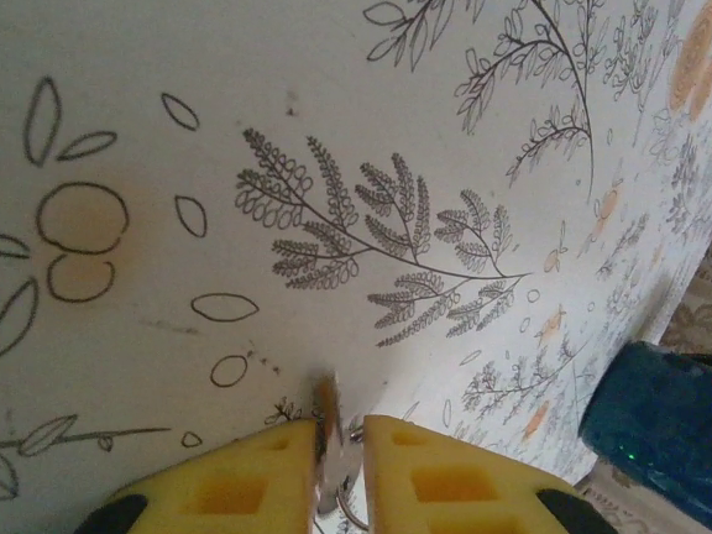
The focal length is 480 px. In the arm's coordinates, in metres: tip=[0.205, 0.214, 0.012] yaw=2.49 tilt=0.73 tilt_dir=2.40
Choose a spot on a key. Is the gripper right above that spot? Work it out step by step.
Key: at (326, 412)
Going straight down, the gripper lands at: (328, 431)
Offset right in the image ≈ 0.001 m
Offset up in the image ≈ 0.004 m
Image right, in the arm's axes = (cos(yaw), sin(yaw)) = (cos(2.49), sin(2.49)) = (-0.795, 0.606)
Image up, in the arm's axes = (-sin(yaw), cos(yaw)) = (-0.606, -0.795)
Move = offset right × image right + offset up × image up = 0.001 × (-0.795, 0.606) + 0.004 × (-0.606, -0.795) = (-0.003, -0.003) m
Goal = tip + move = (0.205, 0.214) + (-0.003, -0.003) = (0.202, 0.211) m
Length of the move = √((-0.003)² + (-0.003)²) = 0.004 m
Lined up (within 0.02 m)? 0.004 < 0.02, so yes
